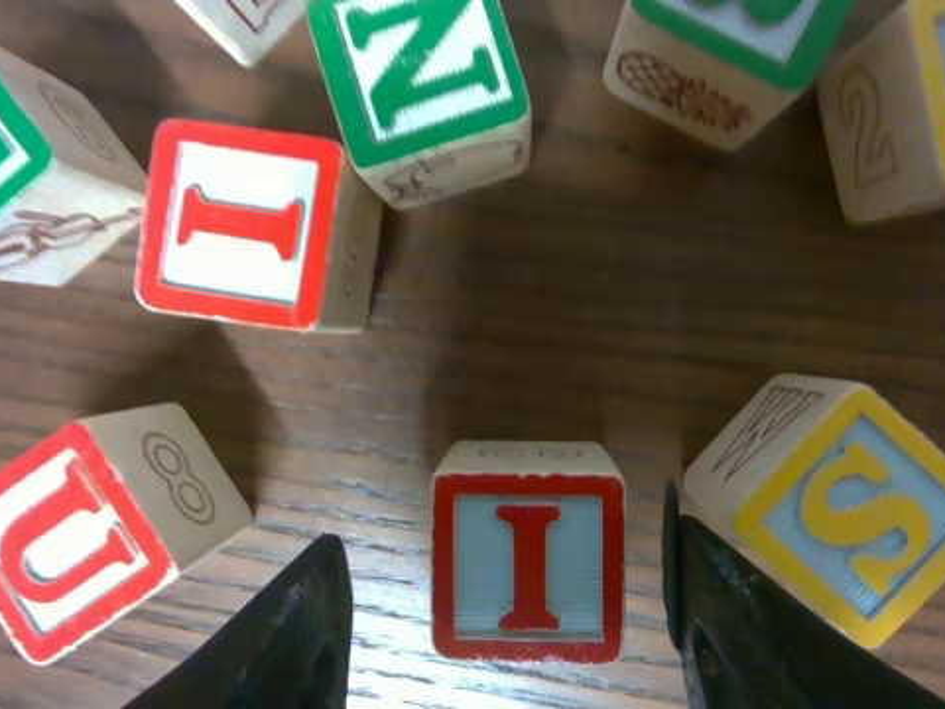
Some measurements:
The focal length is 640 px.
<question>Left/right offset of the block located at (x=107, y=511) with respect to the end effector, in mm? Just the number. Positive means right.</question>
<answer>-61</answer>
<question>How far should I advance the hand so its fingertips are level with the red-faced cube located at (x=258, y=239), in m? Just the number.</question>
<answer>0.027</answer>
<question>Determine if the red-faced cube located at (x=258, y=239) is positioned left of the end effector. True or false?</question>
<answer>true</answer>
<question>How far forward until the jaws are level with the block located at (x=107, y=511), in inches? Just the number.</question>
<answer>0.4</answer>
